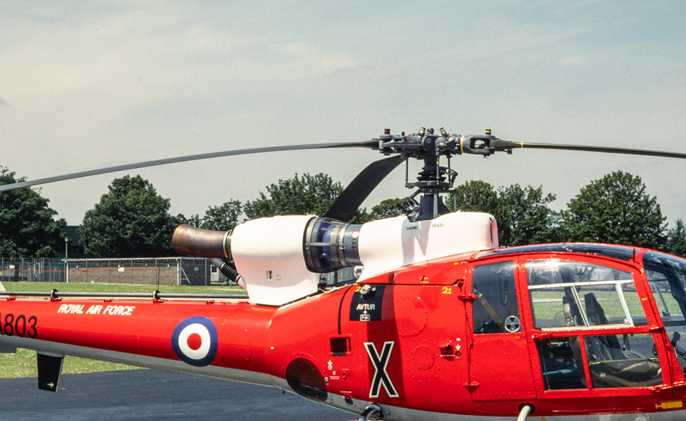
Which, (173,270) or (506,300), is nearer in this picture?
(506,300)

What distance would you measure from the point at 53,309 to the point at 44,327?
0.97 feet

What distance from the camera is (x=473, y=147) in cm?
976

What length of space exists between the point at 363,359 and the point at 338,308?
73 cm

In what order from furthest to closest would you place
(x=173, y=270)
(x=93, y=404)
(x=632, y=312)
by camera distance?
(x=173, y=270), (x=93, y=404), (x=632, y=312)

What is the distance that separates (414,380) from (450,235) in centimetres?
186

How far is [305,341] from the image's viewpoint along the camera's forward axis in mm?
10907

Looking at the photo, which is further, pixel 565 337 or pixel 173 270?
pixel 173 270

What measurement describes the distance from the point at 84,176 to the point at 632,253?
248 inches

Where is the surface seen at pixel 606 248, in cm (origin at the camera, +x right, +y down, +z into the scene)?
(311, 46, 1009)

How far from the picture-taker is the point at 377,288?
10.5m

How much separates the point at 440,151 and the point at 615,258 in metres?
2.36

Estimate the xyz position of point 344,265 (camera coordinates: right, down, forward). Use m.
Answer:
(0.01, 0.73, 11.10)

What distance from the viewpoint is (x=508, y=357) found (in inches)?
383

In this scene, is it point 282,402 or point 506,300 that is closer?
point 506,300

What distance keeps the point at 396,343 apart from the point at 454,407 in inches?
40.3

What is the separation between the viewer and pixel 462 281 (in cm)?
1007

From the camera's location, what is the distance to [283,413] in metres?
15.3

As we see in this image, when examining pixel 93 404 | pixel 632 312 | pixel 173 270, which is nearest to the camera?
pixel 632 312

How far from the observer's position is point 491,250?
34.6ft

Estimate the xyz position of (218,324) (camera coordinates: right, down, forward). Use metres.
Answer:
(-1.72, 1.58, 11.53)

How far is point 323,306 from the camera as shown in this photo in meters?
11.0

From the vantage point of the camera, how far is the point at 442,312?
10107 mm
